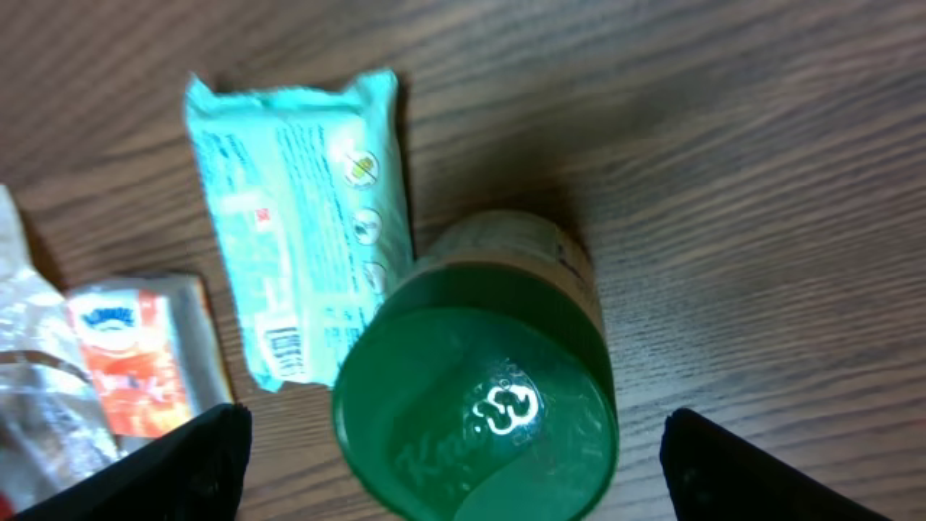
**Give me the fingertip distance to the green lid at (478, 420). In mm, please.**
9

